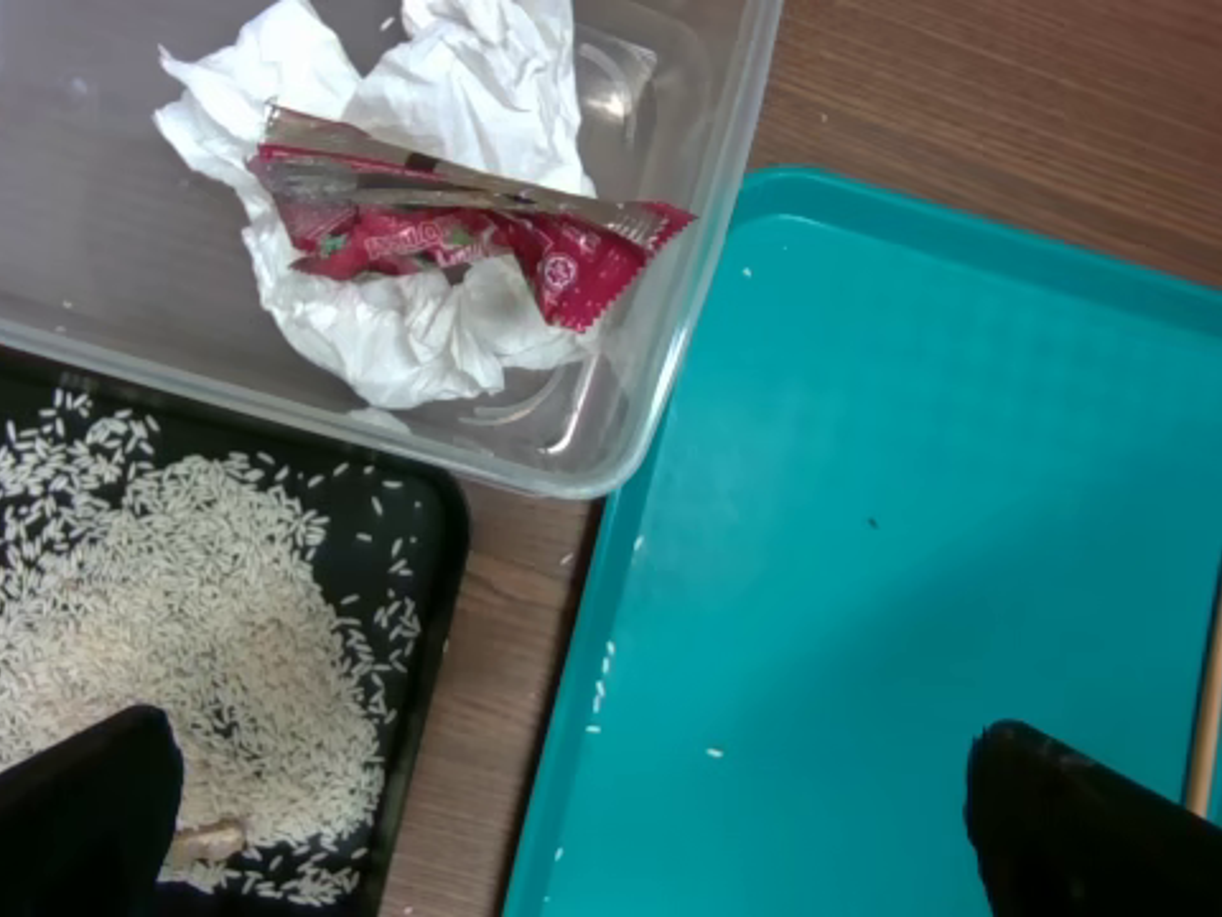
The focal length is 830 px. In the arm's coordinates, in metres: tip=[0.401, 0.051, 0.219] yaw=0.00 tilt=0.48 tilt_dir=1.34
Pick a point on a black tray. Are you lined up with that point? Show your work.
Black tray: at (6, 383)
Spot straight below the gripper: (505, 556)
Error right in the image: about -0.180 m
Error up in the image: about 0.062 m
Image right, in the arm's axes = (cos(yaw), sin(yaw)) = (cos(0.00), sin(0.00)) = (1.000, 0.000)
Image up, in the arm's axes = (-sin(yaw), cos(yaw)) = (0.000, 1.000)
Move = error right * image right + error up * image up = -0.180 * (1.000, 0.000) + 0.062 * (0.000, 1.000) = (-0.180, 0.062) m
Goal = tip + move = (0.401, 0.051) + (-0.180, 0.062) = (0.221, 0.113) m
Length of the move = sqrt((-0.180)^2 + 0.062^2) = 0.190 m
Lined up (within 0.02 m)? 0.190 >= 0.02, so no
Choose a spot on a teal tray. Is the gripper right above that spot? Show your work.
Teal tray: at (991, 424)
Spot straight below the gripper: (505, 556)
Error right in the image: about 0.196 m
Error up in the image: about 0.053 m
Image right, in the arm's axes = (cos(yaw), sin(yaw)) = (cos(0.00), sin(0.00)) = (1.000, 0.000)
Image up, in the arm's axes = (-sin(yaw), cos(yaw)) = (0.000, 1.000)
Move = error right * image right + error up * image up = 0.196 * (1.000, 0.000) + 0.053 * (0.000, 1.000) = (0.196, 0.053) m
Goal = tip + move = (0.401, 0.051) + (0.196, 0.053) = (0.597, 0.104) m
Length of the move = sqrt(0.196^2 + 0.053^2) = 0.203 m
Lined up (within 0.02 m)? 0.203 >= 0.02, so no
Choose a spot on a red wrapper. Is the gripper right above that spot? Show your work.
Red wrapper: at (390, 212)
Spot straight below the gripper: (505, 556)
Error right in the image: about -0.038 m
Error up in the image: about 0.110 m
Image right, in the arm's axes = (cos(yaw), sin(yaw)) = (cos(0.00), sin(0.00)) = (1.000, 0.000)
Image up, in the arm's axes = (-sin(yaw), cos(yaw)) = (0.000, 1.000)
Move = error right * image right + error up * image up = -0.038 * (1.000, 0.000) + 0.110 * (0.000, 1.000) = (-0.038, 0.110) m
Goal = tip + move = (0.401, 0.051) + (-0.038, 0.110) = (0.363, 0.161) m
Length of the move = sqrt((-0.038)^2 + 0.110^2) = 0.116 m
Lined up (within 0.02 m)? 0.116 >= 0.02, so no
